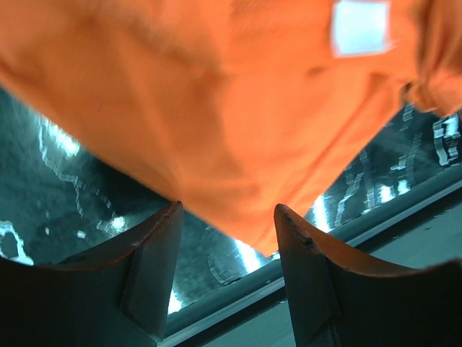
how far sideways is the orange t-shirt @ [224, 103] from the tool tip
Answer: left 0.2 cm
State whether the white sewn-in label appears left or right of the gripper.
Answer: right
How far forward until the jaws are level with the orange t-shirt?
Answer: 3.1 cm
Find the depth of the white sewn-in label.
Answer: 13.3 cm
